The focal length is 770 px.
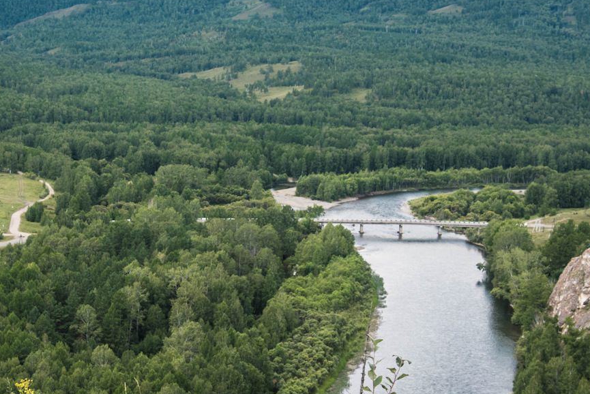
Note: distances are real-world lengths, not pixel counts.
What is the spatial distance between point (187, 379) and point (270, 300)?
20.0 metres

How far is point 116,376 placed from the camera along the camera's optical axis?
35655 mm

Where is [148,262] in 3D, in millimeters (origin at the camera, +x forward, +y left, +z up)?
(61370, 11859, -5351)

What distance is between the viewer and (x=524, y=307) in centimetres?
6277

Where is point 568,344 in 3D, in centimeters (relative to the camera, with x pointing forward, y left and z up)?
(5123, -1642, -914)

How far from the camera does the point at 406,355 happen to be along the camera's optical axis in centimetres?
4802

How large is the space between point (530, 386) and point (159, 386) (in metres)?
20.0

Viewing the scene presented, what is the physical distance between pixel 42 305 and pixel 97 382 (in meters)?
15.8

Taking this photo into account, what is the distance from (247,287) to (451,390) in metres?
18.0

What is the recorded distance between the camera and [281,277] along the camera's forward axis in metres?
67.5

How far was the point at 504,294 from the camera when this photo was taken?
6919cm

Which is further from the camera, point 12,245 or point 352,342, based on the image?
point 12,245

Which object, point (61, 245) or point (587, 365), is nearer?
point (587, 365)

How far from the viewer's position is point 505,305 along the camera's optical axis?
68522mm

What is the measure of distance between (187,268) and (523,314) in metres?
25.3

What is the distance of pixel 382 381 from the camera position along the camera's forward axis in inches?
190

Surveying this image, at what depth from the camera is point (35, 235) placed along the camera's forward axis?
6834cm

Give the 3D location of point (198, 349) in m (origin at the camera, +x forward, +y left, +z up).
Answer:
(44.47, 5.61, -8.88)

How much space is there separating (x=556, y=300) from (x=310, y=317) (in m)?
19.1

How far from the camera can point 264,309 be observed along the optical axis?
5865cm
